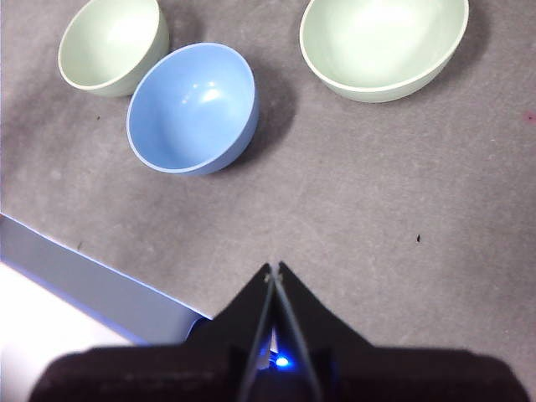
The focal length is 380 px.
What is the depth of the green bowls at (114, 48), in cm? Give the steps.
Real span ≈ 13.2 cm
Endpoints: (59, 48), (168, 48)
Apparent span = 168 − 59 = 109 px
Depth = focal length × real span / apparent span = 380 × 13.2 / 109 = 46.0 cm
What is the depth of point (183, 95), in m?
0.414
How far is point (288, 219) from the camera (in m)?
0.350
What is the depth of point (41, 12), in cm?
57.8
